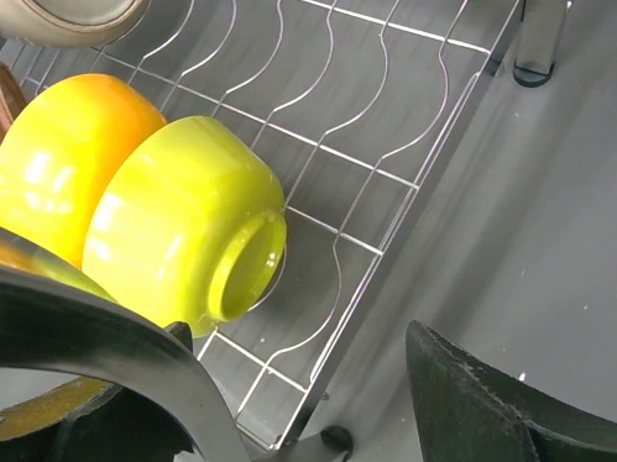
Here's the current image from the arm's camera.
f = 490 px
which direction does the yellow-green bowl located at (186, 237) need to be dragged to reach the cream-white bowl located at (55, 6), right or left?
left
Looking from the cream-white bowl located at (55, 6) in the image, is the yellow-green bowl located at (186, 237) up or down?
down
do the fingertips overshoot the cream-white bowl located at (55, 6) when the gripper goes 300 mm forward? Yes or no?
yes
